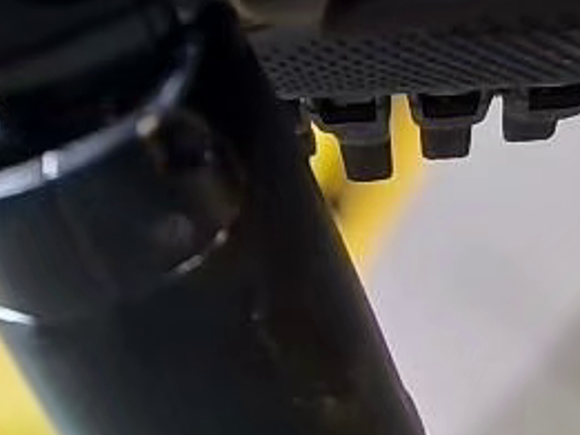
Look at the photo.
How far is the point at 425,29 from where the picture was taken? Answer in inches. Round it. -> Its depth is about 2 in.
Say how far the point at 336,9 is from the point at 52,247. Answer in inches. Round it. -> Best guess: 1 in.
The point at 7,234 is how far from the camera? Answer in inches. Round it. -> Maybe 2 in.
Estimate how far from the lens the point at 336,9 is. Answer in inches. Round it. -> 2 in or so.
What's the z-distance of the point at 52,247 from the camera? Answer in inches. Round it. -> Roughly 2 in.
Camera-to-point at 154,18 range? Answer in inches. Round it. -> 2 in, roughly.
